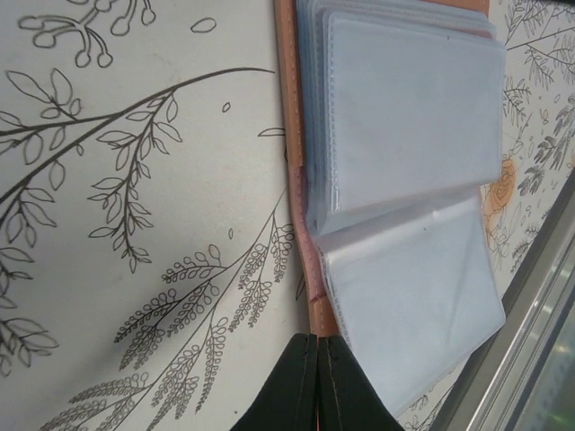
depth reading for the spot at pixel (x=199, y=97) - 9.8 cm.
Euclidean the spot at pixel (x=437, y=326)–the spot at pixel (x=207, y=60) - 12.6 cm.
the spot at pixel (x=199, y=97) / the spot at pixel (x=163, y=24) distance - 1.7 cm.
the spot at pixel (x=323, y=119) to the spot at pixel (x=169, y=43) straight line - 4.3 cm.
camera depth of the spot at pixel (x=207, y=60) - 9.7 cm.
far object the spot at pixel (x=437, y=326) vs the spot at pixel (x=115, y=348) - The spot at pixel (x=437, y=326).
